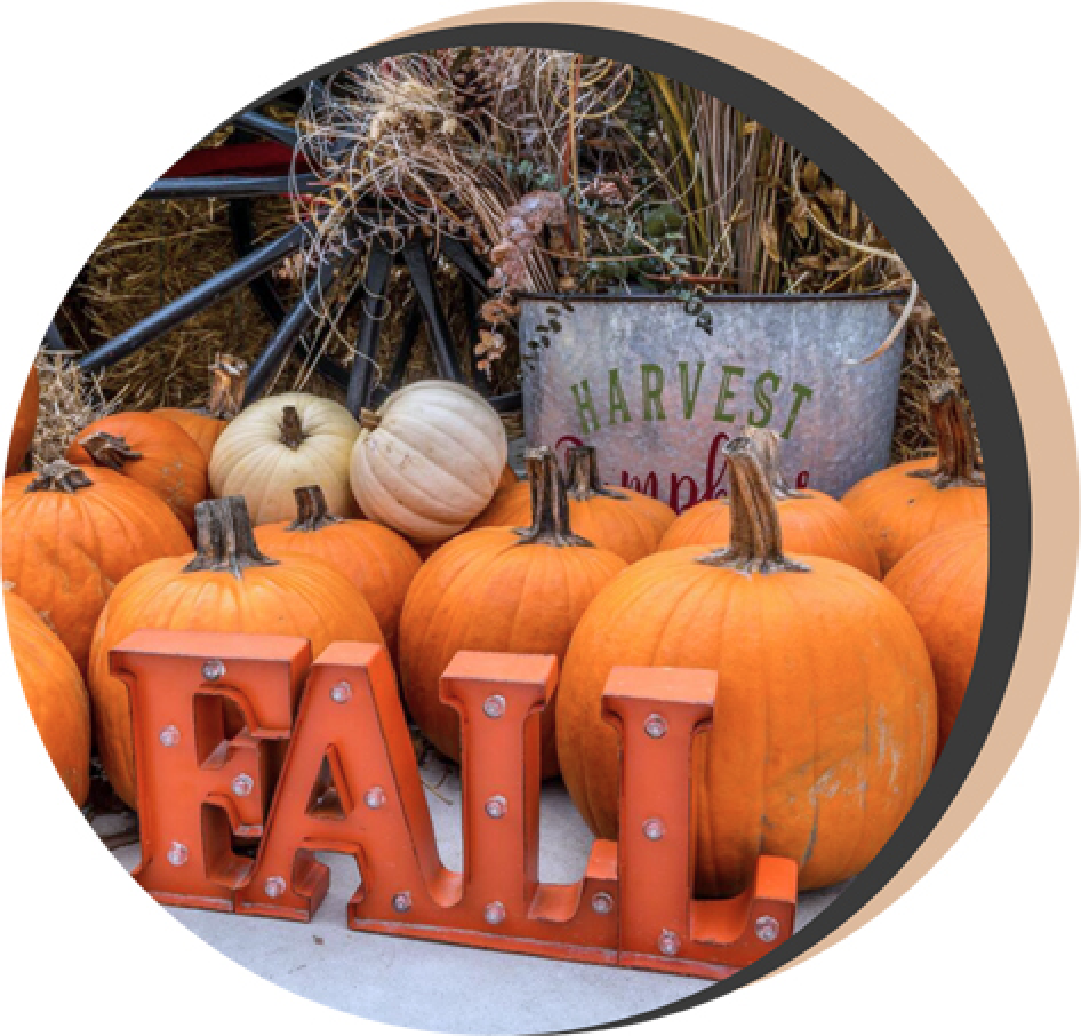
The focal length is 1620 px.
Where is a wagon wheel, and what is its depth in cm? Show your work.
Pixel: (298, 321)
Opposite edges: (142, 197), (517, 394)
Apparent size = sqrt((517 - 142)^2 + (394 - 197)^2) = 424 px
True size ≈ 50.8 cm
Depth = focal length * true size / apparent size = 1620 * 50.8 / 424 = 194.1 cm
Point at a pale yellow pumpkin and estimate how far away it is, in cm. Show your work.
Pixel: (428, 460)
Opposite edges: (380, 522), (478, 396)
Apparent size = sqrt((478 - 380)^2 + (522 - 396)^2) = 160 px
True size ≈ 15.5 cm
Depth = focal length * true size / apparent size = 1620 * 15.5 / 160 = 156.9 cm
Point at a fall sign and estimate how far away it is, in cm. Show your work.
Pixel: (373, 803)
Opposite edges: (140, 735), (791, 886)
Apparent size = sqrt((791 - 140)^2 + (886 - 735)^2) = 668 px
True size ≈ 49.7 cm
Depth = focal length * true size / apparent size = 1620 * 49.7 / 668 = 120.5 cm
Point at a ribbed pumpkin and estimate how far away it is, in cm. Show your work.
Pixel: (775, 698)
Opposite edges: (652, 556), (881, 845)
Apparent size = sqrt((881 - 652)^2 + (845 - 556)^2) = 369 px
True size ≈ 27.1 cm
Depth = focal length * true size / apparent size = 1620 * 27.1 / 369 = 119.0 cm
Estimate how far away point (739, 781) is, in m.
1.185
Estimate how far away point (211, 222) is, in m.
2.267
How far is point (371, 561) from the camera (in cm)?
150.5
